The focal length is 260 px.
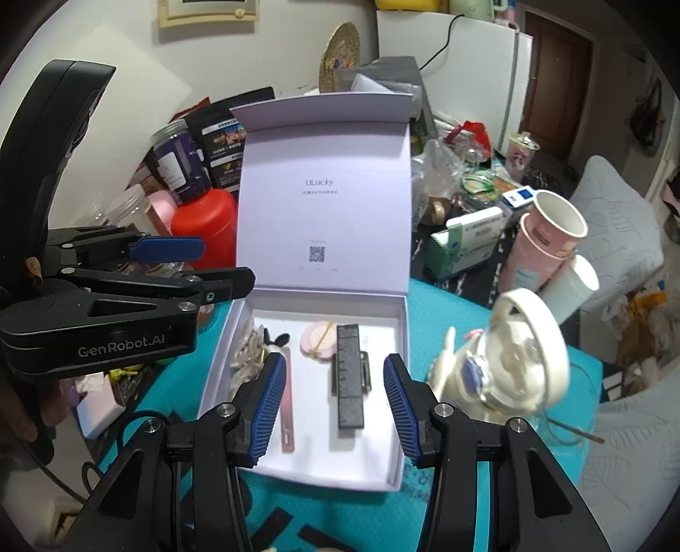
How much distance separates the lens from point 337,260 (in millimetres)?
310

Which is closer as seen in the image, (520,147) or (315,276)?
(315,276)

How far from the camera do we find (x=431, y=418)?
7.5cm

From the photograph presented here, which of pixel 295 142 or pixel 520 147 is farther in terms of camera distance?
pixel 520 147

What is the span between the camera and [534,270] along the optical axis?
27.4 cm

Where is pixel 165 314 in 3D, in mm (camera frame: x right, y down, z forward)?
(-57, 8, 75)

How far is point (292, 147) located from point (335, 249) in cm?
14.8

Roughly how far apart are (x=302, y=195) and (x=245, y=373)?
22.1 centimetres

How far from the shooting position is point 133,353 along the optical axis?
67 millimetres

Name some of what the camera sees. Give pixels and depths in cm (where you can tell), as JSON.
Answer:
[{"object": "black rectangular case", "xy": [349, 375], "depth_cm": 25.5}, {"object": "pink flat stick", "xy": [287, 398]}, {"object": "open lilac box", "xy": [384, 333], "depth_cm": 33.8}, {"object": "white character-shaped bottle", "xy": [505, 365], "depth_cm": 15.5}, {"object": "round pink compact", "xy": [319, 340], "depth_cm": 32.9}, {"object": "red bottle", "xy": [206, 224], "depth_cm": 29.2}]

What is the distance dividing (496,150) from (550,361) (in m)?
0.727

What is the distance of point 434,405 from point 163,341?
0.320ft

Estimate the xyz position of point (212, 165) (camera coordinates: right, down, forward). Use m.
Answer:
(-0.182, -0.186, 0.329)

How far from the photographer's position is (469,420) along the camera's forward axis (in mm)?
69

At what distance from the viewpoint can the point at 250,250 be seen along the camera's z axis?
325mm

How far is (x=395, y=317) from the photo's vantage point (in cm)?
34.7

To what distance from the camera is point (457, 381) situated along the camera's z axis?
18.3 centimetres
